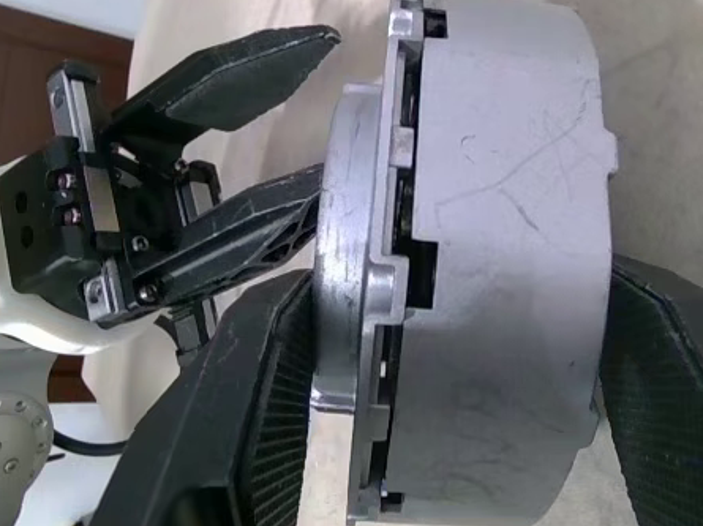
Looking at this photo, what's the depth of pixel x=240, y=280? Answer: approximately 16.8 cm
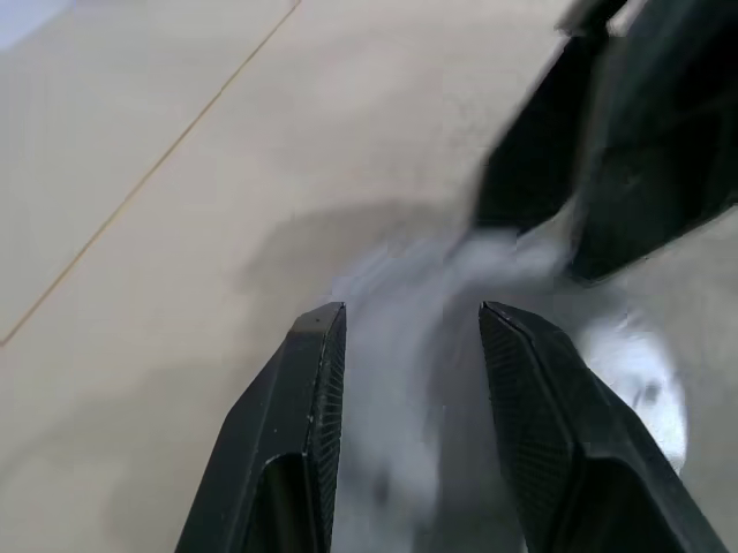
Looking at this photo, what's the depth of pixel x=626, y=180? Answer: approximately 7.7 cm
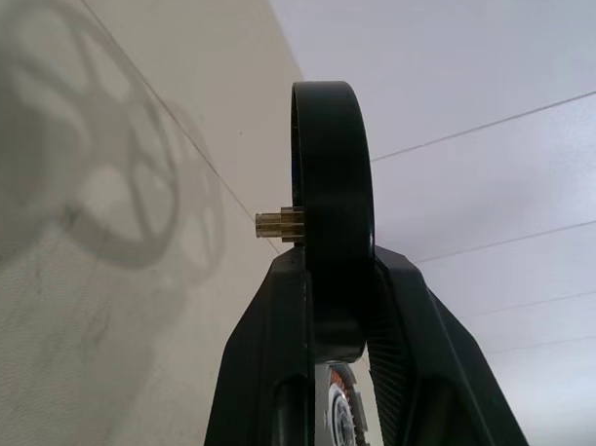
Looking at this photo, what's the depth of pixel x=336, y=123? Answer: approximately 8.6 cm
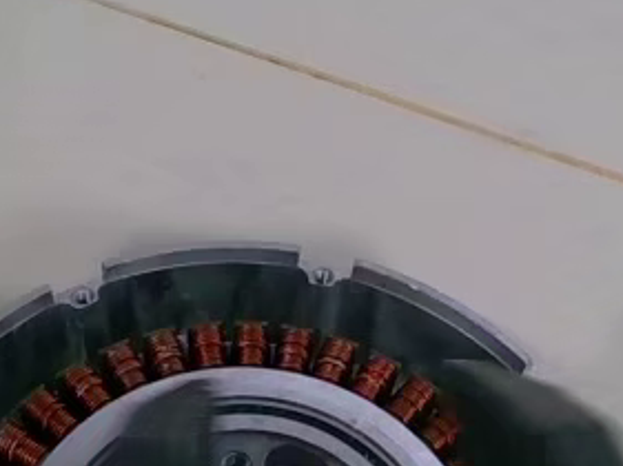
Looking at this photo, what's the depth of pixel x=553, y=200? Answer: approximately 17.9 cm
